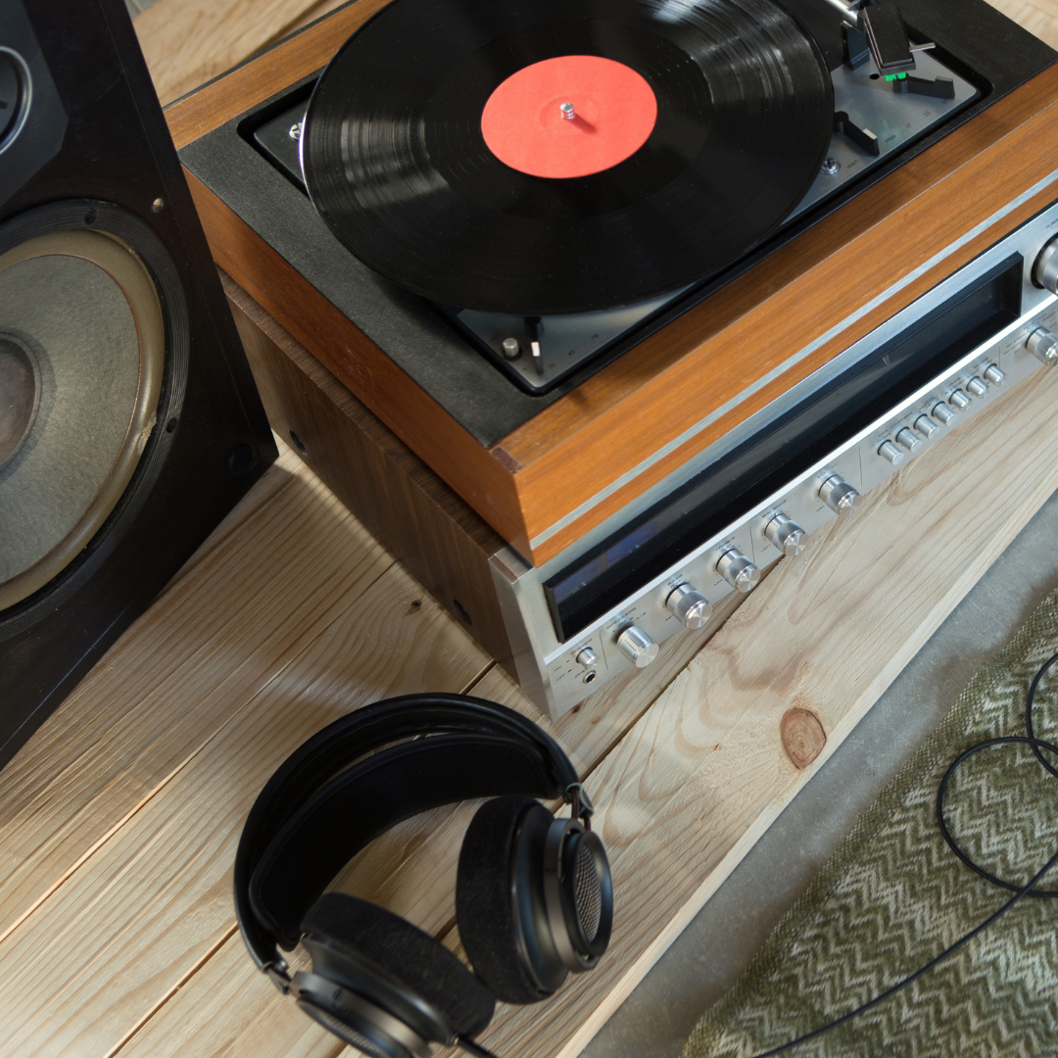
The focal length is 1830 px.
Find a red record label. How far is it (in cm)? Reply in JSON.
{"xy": [562, 135], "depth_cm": 98.5}
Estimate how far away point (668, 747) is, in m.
1.111
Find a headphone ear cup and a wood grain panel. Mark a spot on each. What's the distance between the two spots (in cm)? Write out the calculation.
Headphone ear cup: at (506, 900), depth ≈ 89.7 cm
Wood grain panel: at (374, 475), depth ≈ 109.0 cm
Gap in the image plane ≈ 22.9 cm
Depth gap = 109.0 − 89.7 = 19.3 cm
Straight-line distance = √(gap in the image plane² + depth gap²) = √(22.9² + 19.3²) = 29.9 cm
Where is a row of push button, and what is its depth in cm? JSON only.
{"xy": [937, 417], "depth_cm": 112.5}
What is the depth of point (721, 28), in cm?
100.2
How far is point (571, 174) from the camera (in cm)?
97.1
